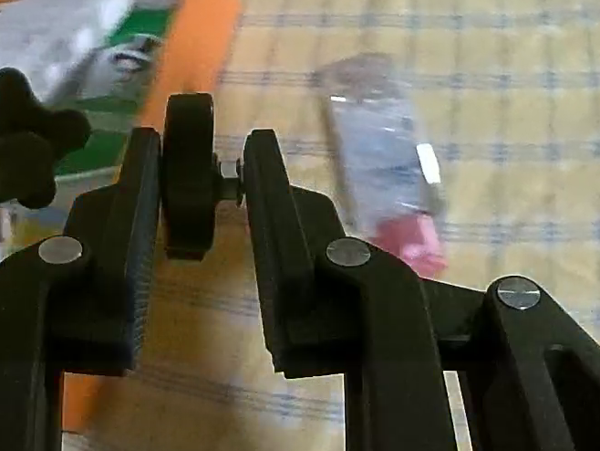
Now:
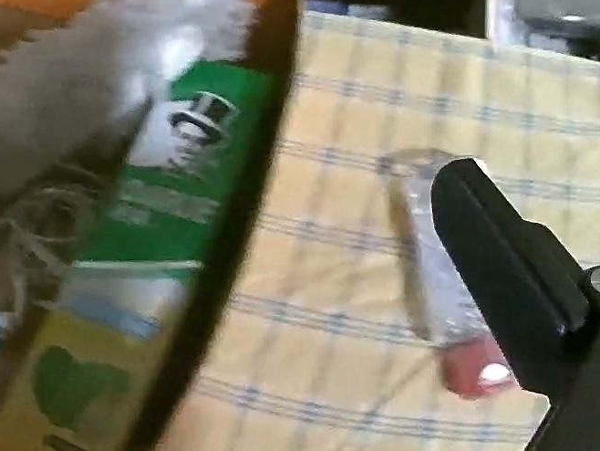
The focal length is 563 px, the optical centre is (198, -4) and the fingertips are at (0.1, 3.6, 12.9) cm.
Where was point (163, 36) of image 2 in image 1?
out of view
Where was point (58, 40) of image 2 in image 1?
[15, 9]
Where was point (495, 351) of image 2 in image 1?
[412, 230]
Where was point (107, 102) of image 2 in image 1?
[60, 54]
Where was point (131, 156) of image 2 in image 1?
[82, 93]
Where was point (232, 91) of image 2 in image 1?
[161, 29]
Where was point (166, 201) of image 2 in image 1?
[109, 122]
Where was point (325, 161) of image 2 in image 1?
[262, 83]
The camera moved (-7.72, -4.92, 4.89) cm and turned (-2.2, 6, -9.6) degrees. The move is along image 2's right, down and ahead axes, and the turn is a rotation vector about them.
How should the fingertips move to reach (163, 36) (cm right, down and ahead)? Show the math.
Same point in image 1: out of view, so can't triangulate
Estimated depth ≈ 27.8 cm
Right of the camera = (x - centre x) × depth / focal length = (163 - 198) × 27.8 / 563 = -1.7 cm
Down from the camera = (y - centre y) × depth / focal length = (36 - (-4)) × 27.8 / 563 = 2.0 cm
From the fingertips = (right, down, depth) - fingertips = (-1.7, 2.0, 27.8) - (0.1, 3.6, 12.9) = (-1.8, -1.6, 14.9) cm
Is that point where the fingertips would close? no
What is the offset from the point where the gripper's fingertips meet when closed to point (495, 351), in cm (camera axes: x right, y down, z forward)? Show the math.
Same point in image 1: (412, 230)
Lens distortion: too large to triangulate
Estimated depth ≈ 19.0 cm
Right of the camera ≈ 13.4 cm
Down from the camera ≈ 16.0 cm
From the fingertips = (right, down, depth) - fingertips = (13.4, 16.0, 19.0) - (0.1, 3.6, 12.9) = (13.3, 12.4, 6.1) cm
Is that point where the fingertips would close? no
